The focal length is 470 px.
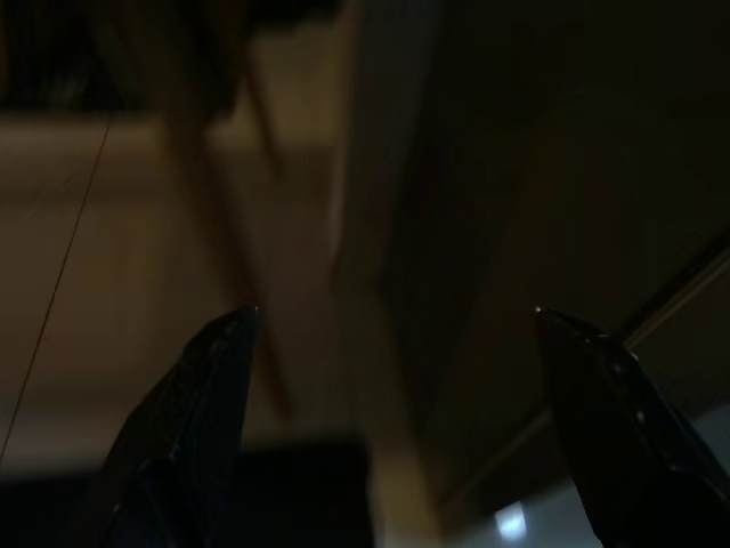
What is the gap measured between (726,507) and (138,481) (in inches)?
3.19

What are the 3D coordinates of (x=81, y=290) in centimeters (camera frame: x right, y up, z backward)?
(-56.3, -4.3, -89.7)

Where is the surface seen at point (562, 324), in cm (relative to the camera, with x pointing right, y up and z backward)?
(4.2, -1.2, -9.8)

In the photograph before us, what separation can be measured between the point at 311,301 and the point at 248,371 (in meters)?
0.84

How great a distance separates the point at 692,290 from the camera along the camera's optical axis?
0.21m

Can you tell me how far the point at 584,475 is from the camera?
3.30 inches

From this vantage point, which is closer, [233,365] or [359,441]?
[233,365]

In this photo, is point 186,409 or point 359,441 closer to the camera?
point 186,409

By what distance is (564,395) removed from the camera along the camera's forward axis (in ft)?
0.30

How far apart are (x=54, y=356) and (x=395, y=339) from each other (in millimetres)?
615

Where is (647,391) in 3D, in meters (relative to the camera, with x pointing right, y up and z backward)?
(0.046, -0.020, -0.075)

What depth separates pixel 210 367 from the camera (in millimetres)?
81

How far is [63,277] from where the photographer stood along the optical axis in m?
0.91

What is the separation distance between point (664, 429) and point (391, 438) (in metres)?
0.80

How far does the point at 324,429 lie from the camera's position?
2.663 feet

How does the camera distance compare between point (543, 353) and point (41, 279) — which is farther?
point (41, 279)

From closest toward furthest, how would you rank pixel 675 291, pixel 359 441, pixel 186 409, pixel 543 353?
pixel 186 409 < pixel 543 353 < pixel 675 291 < pixel 359 441

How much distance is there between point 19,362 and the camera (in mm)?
802

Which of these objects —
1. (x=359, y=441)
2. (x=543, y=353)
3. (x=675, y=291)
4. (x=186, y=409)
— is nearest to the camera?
(x=186, y=409)

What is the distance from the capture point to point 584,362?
0.284 feet

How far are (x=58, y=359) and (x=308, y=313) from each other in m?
0.45

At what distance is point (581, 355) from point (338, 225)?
2.545ft

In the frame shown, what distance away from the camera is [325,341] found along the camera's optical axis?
35.24 inches
